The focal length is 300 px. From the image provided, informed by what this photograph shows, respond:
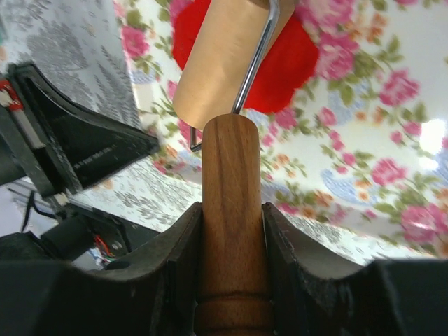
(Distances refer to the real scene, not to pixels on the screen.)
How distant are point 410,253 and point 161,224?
0.271m

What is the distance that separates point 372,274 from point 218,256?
2.89 inches

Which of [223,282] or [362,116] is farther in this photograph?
[362,116]

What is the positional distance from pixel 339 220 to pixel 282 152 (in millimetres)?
66

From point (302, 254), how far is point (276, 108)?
0.146 m

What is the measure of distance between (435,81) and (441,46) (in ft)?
0.056

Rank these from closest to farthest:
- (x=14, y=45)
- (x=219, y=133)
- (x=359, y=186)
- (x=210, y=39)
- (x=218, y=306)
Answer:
(x=218, y=306) → (x=219, y=133) → (x=210, y=39) → (x=359, y=186) → (x=14, y=45)

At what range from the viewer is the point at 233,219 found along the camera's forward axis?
4.43 inches

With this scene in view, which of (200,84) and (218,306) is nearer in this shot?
(218,306)

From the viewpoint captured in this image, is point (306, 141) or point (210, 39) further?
point (306, 141)

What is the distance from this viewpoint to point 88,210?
48.5 centimetres

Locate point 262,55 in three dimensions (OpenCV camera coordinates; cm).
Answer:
(1.9, -5.5, 14.8)

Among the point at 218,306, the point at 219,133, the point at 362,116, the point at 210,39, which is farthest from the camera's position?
the point at 362,116

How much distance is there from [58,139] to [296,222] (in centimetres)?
19.5

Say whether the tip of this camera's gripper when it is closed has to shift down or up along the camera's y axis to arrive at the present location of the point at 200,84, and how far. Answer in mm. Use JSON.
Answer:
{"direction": "up", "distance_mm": 68}

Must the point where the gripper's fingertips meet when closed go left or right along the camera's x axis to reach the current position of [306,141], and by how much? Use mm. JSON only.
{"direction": "right", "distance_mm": 53}

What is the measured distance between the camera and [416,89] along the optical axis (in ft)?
0.523

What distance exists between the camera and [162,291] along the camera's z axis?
68mm

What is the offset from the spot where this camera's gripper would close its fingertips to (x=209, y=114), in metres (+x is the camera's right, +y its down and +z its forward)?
(-0.014, -0.053, 0.037)

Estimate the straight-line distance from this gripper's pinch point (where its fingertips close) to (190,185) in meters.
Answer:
0.168

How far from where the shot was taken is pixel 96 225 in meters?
0.475

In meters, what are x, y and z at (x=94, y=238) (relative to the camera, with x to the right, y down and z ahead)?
(-0.207, 0.113, 0.489)

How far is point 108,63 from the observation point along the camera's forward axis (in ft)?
0.970

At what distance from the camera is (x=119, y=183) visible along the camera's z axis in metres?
0.392

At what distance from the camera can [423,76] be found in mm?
155

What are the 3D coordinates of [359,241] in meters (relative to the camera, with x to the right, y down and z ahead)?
(0.104, 0.056, 0.226)

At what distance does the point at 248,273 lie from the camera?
10.1 centimetres
